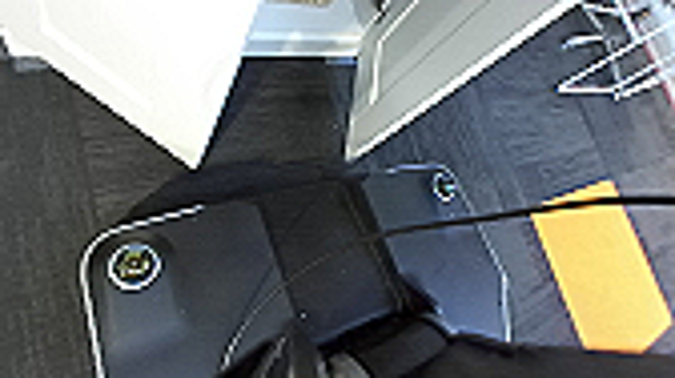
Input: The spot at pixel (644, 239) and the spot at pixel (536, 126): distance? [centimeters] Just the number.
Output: 75.4
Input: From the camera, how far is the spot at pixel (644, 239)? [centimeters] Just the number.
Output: 159.6
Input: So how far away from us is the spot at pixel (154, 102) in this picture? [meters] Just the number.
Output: 0.576
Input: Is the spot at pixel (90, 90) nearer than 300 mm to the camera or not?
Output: Nope
